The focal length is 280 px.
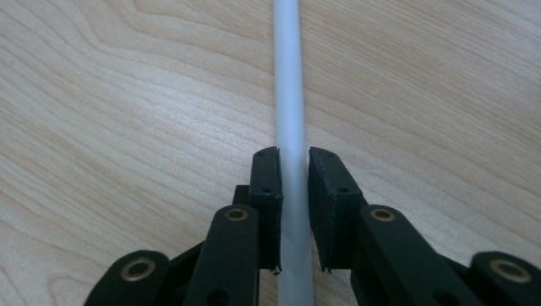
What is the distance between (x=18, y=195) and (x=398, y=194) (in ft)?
0.51

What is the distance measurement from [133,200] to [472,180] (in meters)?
0.14

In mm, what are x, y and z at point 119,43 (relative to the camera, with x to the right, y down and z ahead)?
(-73, -54, 134)

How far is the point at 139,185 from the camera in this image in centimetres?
11.4

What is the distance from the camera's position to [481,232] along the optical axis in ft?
0.35

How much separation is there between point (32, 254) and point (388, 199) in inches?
5.58

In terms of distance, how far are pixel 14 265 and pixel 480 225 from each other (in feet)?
0.60

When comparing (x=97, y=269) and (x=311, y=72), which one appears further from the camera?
(x=311, y=72)

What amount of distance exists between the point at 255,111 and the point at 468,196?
0.09 m

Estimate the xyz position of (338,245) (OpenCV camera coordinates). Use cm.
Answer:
(1.9, 2.5, 7.7)

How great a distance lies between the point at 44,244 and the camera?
10.8 cm

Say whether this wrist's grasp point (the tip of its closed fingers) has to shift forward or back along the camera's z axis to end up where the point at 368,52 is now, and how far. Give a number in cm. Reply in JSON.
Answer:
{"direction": "forward", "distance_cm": 1.8}

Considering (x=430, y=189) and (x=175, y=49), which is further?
(x=175, y=49)

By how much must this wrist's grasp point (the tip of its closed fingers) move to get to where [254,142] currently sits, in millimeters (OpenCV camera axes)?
(-15, -13, 6)

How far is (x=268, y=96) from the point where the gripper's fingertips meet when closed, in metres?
0.04

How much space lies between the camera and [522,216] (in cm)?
10.8

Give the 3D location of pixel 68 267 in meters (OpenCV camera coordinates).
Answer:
(-0.078, 0.044, 0.106)

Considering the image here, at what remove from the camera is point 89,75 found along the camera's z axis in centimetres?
13.0

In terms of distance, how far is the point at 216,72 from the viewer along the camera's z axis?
5.08 inches

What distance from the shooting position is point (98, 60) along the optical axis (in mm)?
132

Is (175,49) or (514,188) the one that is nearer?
(514,188)

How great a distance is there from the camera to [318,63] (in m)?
0.13

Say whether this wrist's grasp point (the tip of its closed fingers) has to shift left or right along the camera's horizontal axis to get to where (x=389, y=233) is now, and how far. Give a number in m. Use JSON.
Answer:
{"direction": "right", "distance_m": 0.018}

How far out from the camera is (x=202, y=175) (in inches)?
4.52

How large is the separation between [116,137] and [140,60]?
0.129ft
